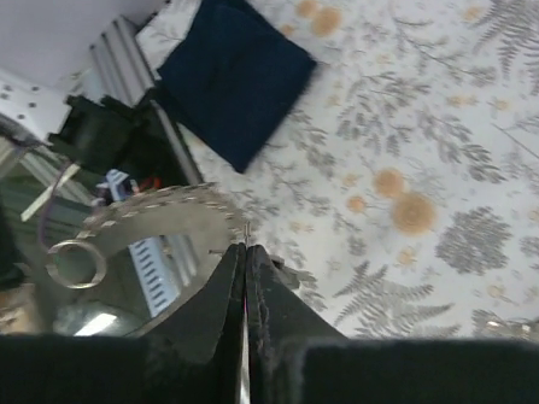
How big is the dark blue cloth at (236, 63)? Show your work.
Real span ≈ 16.4 cm
Edges: (189, 128), (268, 22)
Span in pixels = √((268 - 189)² + (128 - 22)²) = 132 px
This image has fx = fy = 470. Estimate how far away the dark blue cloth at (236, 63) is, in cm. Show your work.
Depth = focal length × real span / span in pixels = 470 × 16.4 / 132 = 58.4 cm
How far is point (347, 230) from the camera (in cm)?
47.6
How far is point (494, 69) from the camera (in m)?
0.444
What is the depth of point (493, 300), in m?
0.391
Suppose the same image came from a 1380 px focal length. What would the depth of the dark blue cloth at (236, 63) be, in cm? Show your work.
Depth = focal length × real span / span in pixels = 1380 × 16.4 / 132 = 171.5 cm
